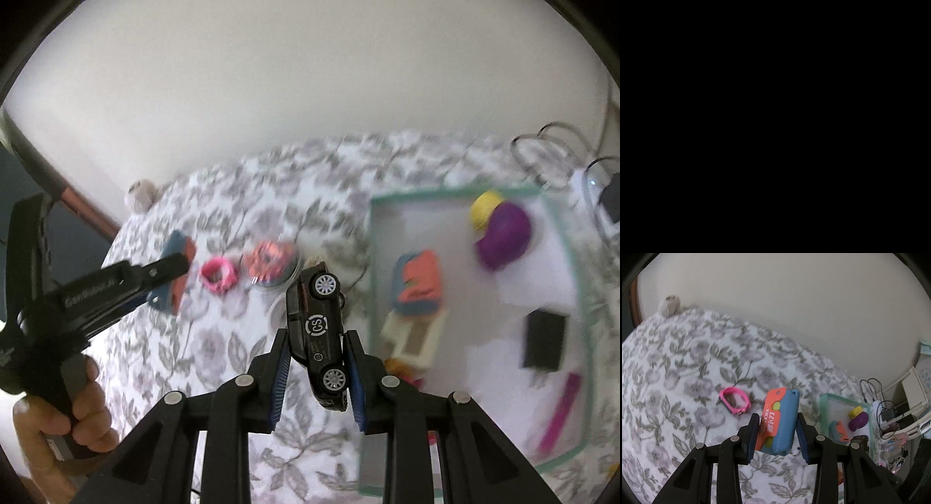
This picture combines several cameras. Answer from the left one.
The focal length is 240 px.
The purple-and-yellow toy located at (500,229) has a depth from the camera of 161mm.
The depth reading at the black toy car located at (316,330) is 105mm.
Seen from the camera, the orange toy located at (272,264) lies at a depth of 261mm.
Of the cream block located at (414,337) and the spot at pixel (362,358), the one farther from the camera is the cream block located at (414,337).
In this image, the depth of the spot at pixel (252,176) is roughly 416mm.
